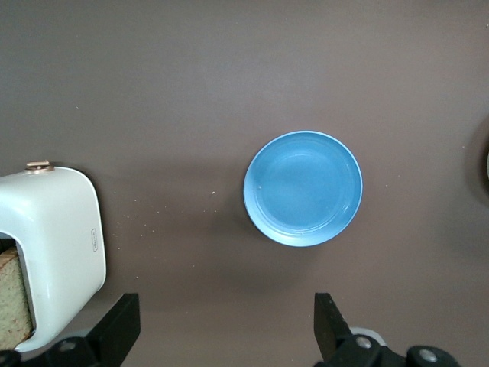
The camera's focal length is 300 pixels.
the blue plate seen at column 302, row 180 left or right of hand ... Right
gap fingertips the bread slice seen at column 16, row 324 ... 360 mm
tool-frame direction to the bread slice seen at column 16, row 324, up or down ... Down
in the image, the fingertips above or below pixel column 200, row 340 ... Above
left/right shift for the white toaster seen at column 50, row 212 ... Left: 242 mm
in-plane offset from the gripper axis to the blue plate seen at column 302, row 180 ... Right: 105 mm, then up: 43 mm
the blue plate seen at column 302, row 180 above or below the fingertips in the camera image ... Above
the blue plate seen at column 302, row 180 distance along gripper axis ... 349 mm
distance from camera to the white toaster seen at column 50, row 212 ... 376 mm
